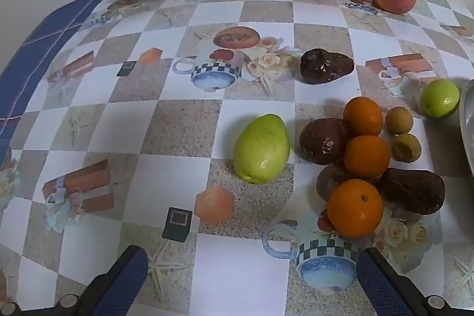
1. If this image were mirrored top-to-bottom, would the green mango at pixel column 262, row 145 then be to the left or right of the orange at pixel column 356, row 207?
left
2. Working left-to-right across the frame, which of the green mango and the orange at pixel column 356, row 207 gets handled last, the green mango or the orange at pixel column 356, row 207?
the orange
